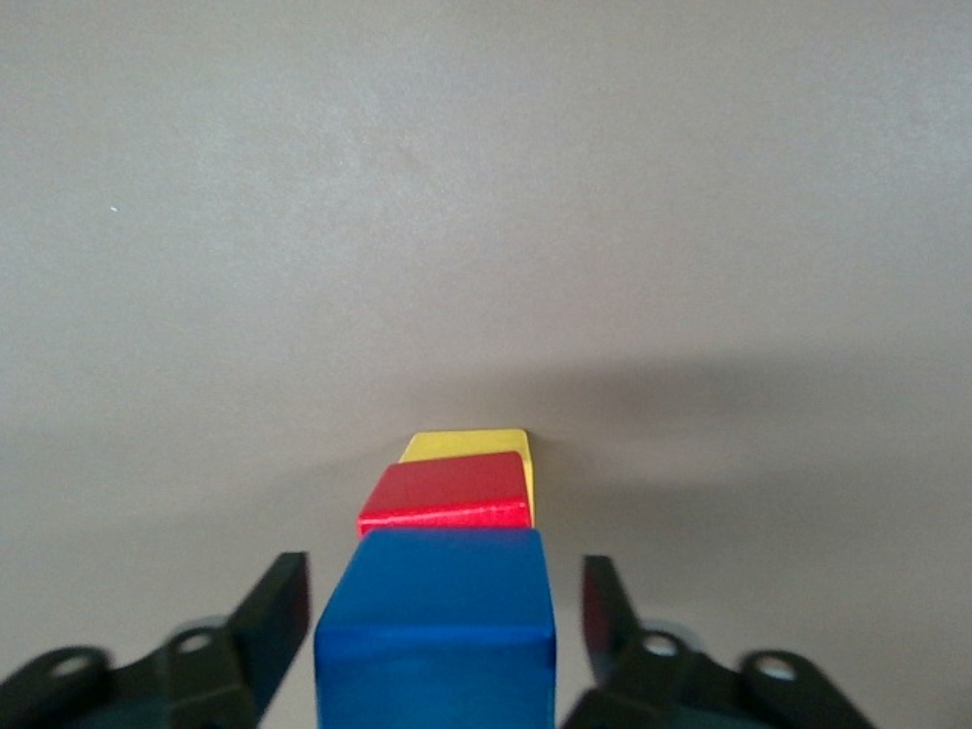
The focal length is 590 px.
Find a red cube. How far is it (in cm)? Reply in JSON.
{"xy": [463, 492], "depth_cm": 17.6}
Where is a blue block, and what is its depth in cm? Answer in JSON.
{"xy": [436, 637], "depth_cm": 11.8}
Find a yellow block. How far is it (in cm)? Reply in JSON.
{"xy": [436, 444], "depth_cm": 24.4}
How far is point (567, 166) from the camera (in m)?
0.24
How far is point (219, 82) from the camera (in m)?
0.24
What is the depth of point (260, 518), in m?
0.27
